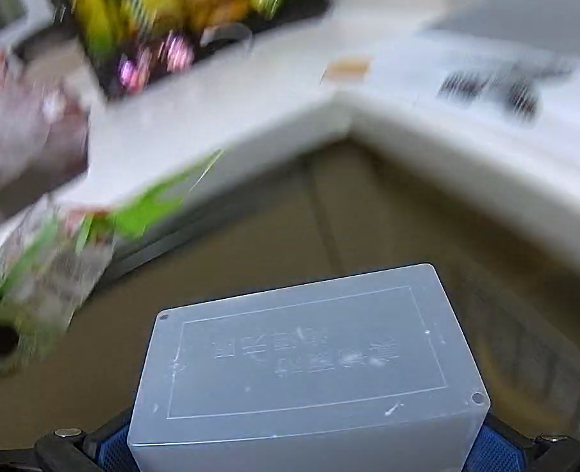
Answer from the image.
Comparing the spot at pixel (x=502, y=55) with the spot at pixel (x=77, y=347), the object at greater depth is the spot at pixel (x=77, y=347).
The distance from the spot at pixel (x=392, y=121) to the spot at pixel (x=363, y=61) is 0.102 meters.
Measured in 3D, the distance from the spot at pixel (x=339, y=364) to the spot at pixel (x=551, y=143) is 0.179 meters.
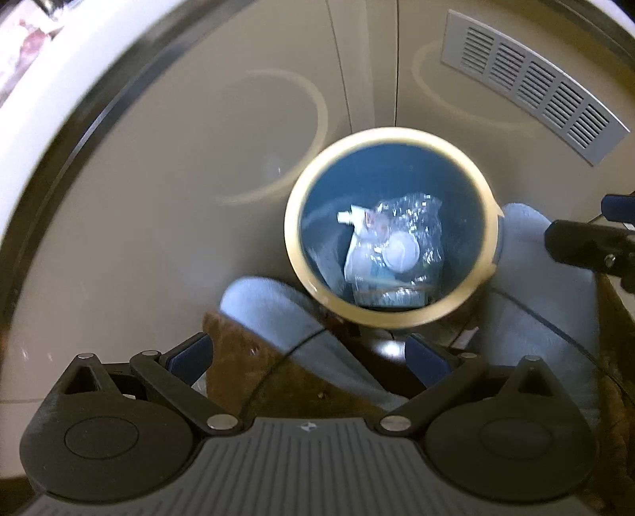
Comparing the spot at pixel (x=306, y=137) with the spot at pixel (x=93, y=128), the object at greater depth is the spot at pixel (x=306, y=137).
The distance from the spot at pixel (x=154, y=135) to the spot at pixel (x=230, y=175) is 0.111 meters.
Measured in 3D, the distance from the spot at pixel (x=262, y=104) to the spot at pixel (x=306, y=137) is 0.103 meters.
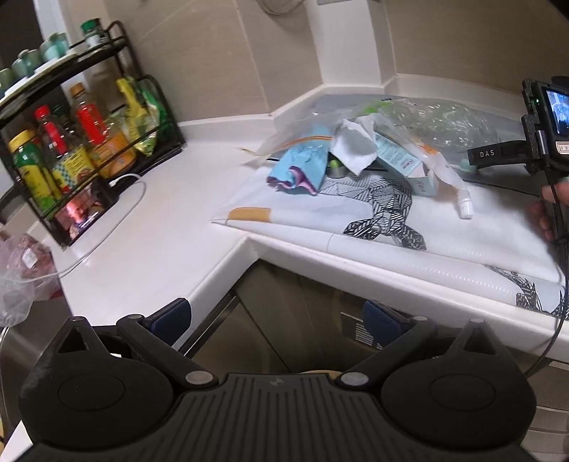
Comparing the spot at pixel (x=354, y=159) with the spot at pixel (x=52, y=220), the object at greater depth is the spot at pixel (x=52, y=220).
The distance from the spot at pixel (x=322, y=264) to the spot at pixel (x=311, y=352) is 0.380 meters.
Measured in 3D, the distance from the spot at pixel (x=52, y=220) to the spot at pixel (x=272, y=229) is 0.489 meters.
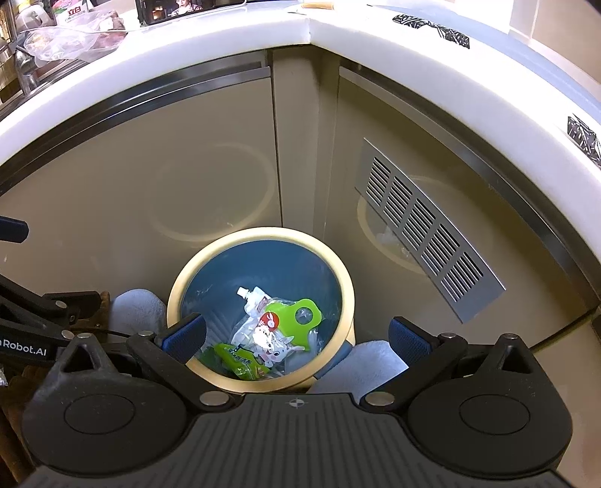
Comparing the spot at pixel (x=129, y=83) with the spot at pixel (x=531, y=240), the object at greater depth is the spot at pixel (x=129, y=83).
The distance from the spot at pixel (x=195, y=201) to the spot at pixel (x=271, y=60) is 0.238 meters.
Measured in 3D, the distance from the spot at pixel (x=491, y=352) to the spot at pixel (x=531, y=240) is 0.166 meters.
